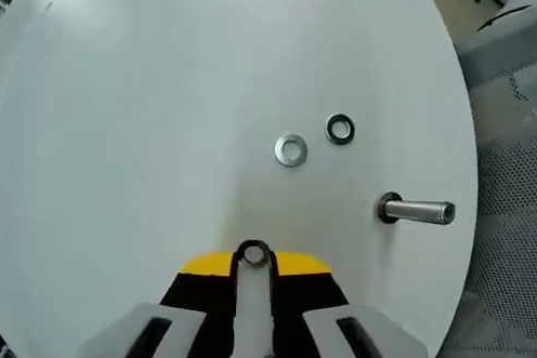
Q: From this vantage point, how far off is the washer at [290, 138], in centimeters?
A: 13.6 centimeters.
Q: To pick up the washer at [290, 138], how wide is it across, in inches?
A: 0.7 inches.
